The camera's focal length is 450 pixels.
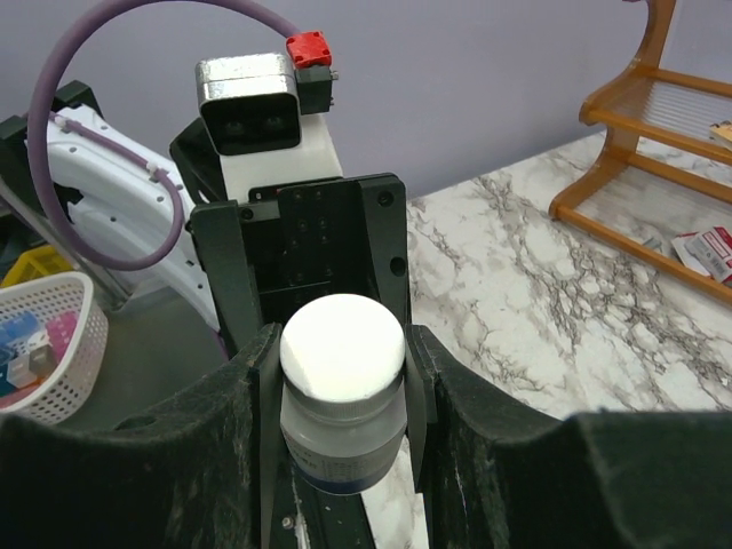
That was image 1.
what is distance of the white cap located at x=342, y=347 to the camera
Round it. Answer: I'd estimate 0.14 meters.
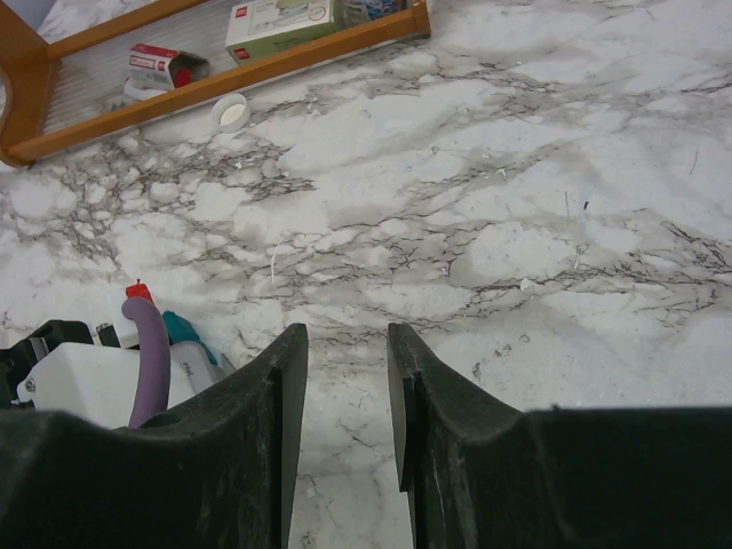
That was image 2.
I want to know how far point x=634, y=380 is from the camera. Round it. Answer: The depth is 0.26 meters.
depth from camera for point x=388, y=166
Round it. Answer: The camera is 0.37 meters from point x=388, y=166.
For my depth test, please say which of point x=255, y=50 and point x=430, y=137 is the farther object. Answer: Point x=255, y=50 is farther.
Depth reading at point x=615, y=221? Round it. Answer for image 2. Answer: Somewhere near 0.29 meters.
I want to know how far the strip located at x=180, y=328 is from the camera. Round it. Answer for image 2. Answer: It's 0.34 meters away.
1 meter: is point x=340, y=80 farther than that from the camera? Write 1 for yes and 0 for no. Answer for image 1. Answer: 0
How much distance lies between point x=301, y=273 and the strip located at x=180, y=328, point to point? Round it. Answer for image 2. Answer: I get 0.10 meters.
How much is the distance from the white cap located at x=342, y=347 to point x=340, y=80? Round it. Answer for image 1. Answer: I get 0.59 meters.
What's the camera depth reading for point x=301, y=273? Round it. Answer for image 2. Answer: I'd say 0.35 meters.
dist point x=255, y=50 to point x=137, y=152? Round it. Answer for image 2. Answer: 0.17 meters or so.
